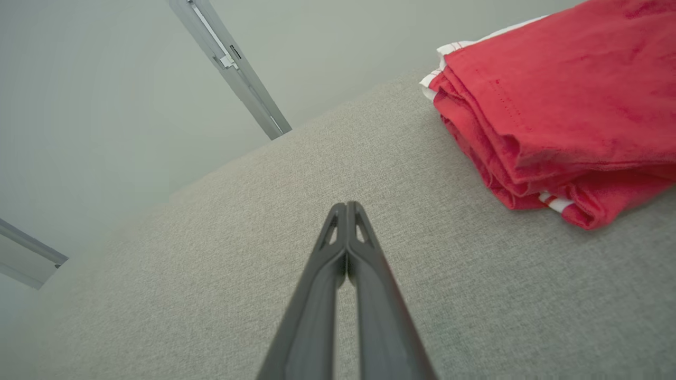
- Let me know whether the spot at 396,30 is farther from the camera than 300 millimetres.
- yes
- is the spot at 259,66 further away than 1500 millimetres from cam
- no
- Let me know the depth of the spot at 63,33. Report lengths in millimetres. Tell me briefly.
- I'd estimate 551 millimetres.
